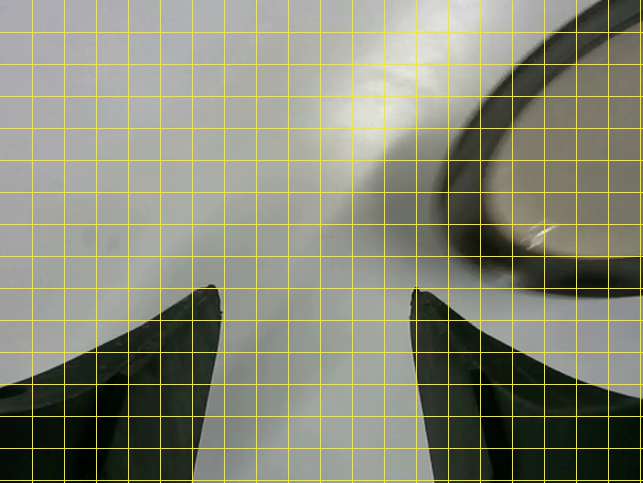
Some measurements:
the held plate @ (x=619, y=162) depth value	0.237 meters
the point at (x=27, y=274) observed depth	0.367 meters
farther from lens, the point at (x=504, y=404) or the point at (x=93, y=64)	The point at (x=93, y=64)
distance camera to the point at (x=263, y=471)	0.388 meters
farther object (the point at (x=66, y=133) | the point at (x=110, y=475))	The point at (x=66, y=133)
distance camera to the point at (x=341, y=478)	0.390 meters
